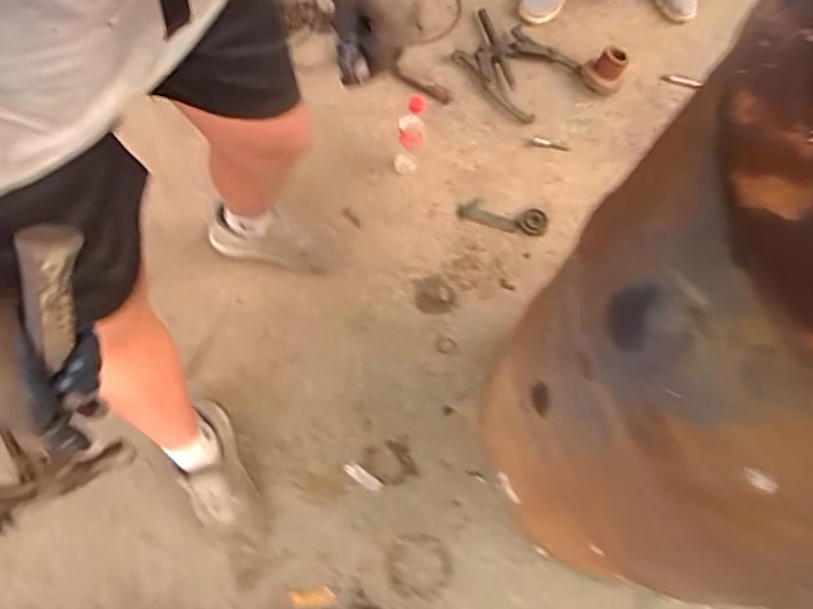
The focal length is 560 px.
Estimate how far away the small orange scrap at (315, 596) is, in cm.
102.0
